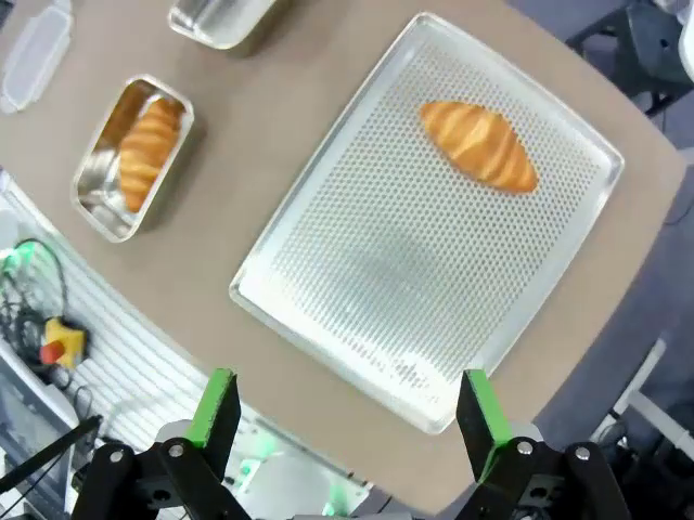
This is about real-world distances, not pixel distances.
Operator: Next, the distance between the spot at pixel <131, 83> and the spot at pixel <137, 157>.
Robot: around 3.8 in
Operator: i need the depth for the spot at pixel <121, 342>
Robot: around 25.6 in
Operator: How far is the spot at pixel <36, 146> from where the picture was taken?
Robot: around 19.0 in
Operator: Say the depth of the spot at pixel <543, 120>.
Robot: around 15.7 in
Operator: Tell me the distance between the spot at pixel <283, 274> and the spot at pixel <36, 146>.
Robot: around 19.1 in
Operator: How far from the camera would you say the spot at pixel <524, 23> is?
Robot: around 15.2 in
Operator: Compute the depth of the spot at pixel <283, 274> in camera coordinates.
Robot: around 17.8 in
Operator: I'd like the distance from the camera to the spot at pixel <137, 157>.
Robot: around 16.2 in
